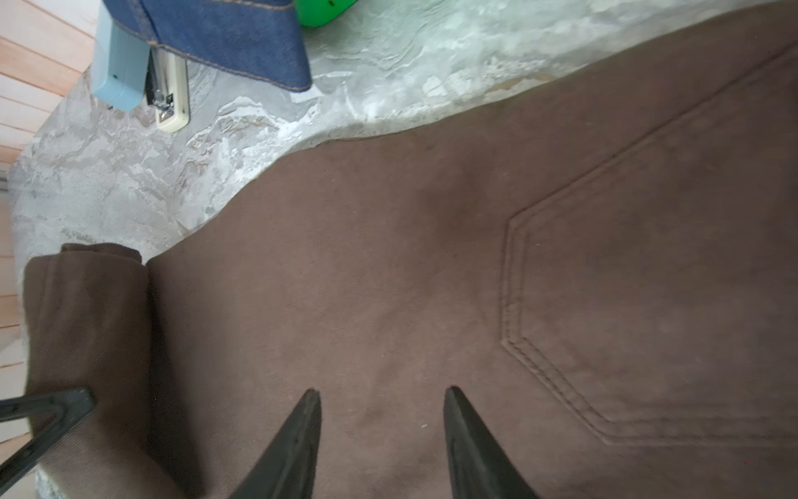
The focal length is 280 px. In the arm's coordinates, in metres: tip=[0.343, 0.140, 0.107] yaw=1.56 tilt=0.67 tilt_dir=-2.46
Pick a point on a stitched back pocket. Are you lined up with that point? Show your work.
Stitched back pocket: at (649, 293)
Where the gripper would land if lowered vertically: (436, 340)
Error right in the picture ≈ 0.096 m
Error up in the picture ≈ 0.031 m
Picture right, in the arm's axes = (cos(yaw), sin(yaw)) = (cos(1.56), sin(1.56)) = (0.011, 1.000)
Picture up, in the arm's axes = (-sin(yaw), cos(yaw)) = (-1.000, 0.011)
Move = error right × picture right + error up × picture up = 0.096 × (0.011, 1.000) + 0.031 × (-1.000, 0.011) = (-0.030, 0.096) m
Target = tip + move = (0.343, 0.140) + (-0.030, 0.096) = (0.313, 0.236) m
Distance to move = √((-0.030)² + 0.096²) = 0.101 m
Lined up (within 0.02 m)? 0.101 ≥ 0.02, so no
